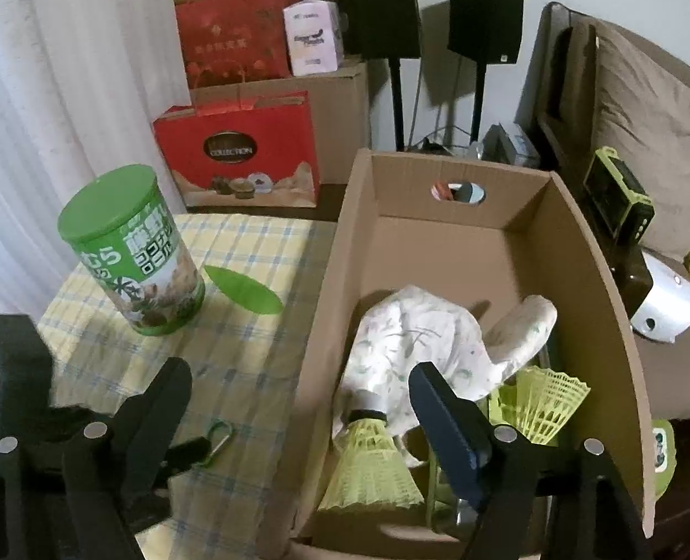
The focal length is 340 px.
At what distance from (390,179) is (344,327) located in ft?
0.59

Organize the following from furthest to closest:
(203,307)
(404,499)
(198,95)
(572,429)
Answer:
(198,95)
(203,307)
(572,429)
(404,499)

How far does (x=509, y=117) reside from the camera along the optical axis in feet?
2.73

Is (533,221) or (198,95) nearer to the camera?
(533,221)

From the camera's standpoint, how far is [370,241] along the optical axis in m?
0.35

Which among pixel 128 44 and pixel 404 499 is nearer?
pixel 404 499

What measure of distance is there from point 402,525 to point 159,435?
7.42 inches

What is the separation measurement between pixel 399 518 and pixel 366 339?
0.421 ft

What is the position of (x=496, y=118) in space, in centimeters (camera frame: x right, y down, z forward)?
(45.9, -46.1, 84.8)

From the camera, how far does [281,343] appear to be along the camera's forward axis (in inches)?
11.10

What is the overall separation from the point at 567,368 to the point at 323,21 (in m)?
0.63

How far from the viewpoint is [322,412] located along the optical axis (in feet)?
0.57

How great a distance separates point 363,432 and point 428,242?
223 millimetres

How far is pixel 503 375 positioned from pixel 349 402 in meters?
0.09

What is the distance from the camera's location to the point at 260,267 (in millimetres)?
340

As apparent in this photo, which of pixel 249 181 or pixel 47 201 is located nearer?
pixel 47 201

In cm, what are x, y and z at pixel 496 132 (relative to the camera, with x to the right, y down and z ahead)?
(45.5, -42.0, 85.8)

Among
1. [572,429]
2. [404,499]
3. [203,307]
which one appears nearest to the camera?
[404,499]

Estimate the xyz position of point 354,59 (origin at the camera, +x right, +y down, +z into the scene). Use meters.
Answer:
(0.035, -0.461, 0.608)

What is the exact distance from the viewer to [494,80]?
0.76m

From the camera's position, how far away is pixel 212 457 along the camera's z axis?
21.9 cm

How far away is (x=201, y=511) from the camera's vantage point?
189 millimetres

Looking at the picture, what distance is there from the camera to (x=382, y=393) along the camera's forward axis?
0.660 feet
